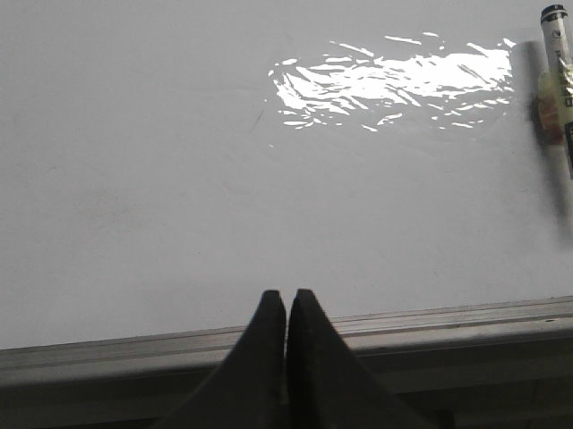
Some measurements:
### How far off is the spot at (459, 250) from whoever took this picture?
26.3 centimeters

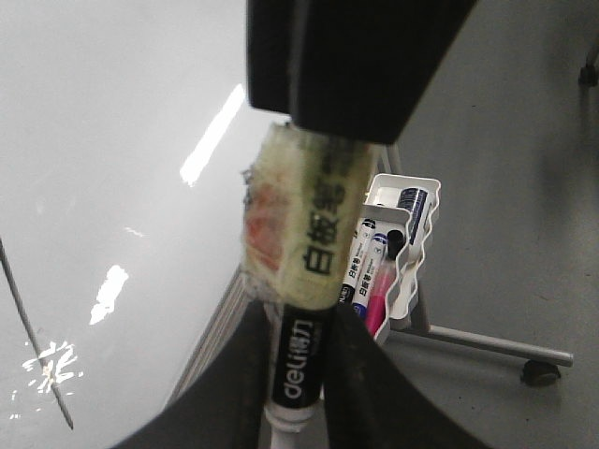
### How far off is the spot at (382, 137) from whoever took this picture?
8.5 centimeters

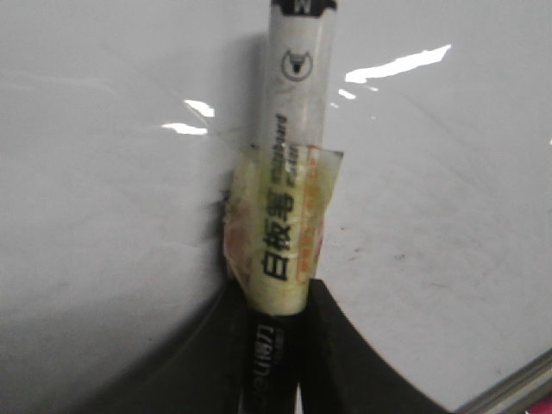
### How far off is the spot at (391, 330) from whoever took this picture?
16.3 centimeters

